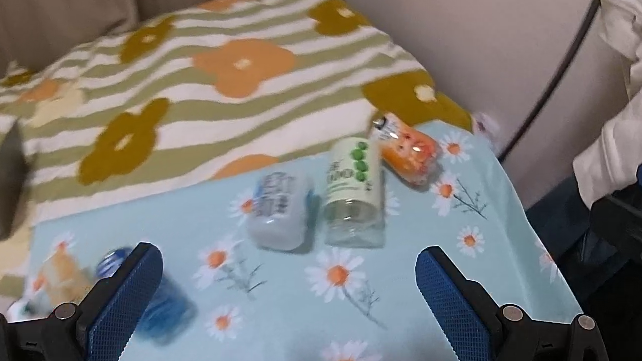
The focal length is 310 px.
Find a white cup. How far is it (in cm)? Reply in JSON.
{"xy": [280, 211], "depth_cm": 29.2}
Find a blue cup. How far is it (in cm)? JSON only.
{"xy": [163, 303], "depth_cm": 24.8}
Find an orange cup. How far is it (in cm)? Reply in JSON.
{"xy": [412, 150], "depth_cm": 33.2}
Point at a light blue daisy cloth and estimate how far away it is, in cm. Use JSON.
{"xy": [272, 353], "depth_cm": 25.7}
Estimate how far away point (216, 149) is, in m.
0.641
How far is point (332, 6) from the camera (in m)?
1.002
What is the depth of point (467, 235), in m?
0.314
